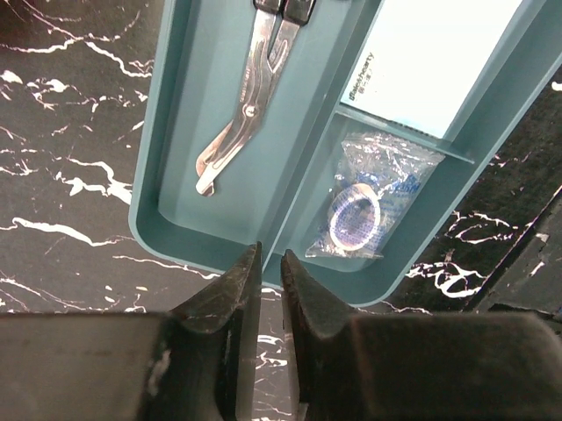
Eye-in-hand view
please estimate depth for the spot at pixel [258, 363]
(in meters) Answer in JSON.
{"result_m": 0.290}
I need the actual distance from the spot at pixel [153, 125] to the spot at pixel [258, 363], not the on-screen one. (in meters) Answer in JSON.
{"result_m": 0.220}
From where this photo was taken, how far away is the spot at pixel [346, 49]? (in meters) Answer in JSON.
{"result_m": 0.158}
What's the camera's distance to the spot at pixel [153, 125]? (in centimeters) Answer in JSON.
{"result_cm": 15.2}
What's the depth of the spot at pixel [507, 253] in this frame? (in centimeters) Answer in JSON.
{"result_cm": 22.7}
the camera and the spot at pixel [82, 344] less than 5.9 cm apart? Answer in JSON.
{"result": true}
